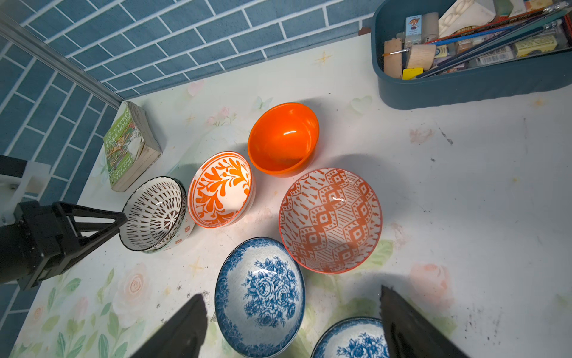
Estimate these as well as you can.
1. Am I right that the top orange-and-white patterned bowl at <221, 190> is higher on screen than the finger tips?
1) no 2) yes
2) yes
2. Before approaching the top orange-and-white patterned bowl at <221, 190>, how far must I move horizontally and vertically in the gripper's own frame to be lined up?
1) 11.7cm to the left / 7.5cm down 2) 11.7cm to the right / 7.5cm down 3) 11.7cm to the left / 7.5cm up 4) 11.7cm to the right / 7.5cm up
1) 11.7cm to the left / 7.5cm down
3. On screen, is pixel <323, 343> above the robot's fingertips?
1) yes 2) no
2) no
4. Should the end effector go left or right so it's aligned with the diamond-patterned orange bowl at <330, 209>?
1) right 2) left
1) right
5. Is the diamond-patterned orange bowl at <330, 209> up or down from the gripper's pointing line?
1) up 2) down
2) down
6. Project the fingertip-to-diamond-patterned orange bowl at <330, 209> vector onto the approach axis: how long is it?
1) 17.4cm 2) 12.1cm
1) 17.4cm
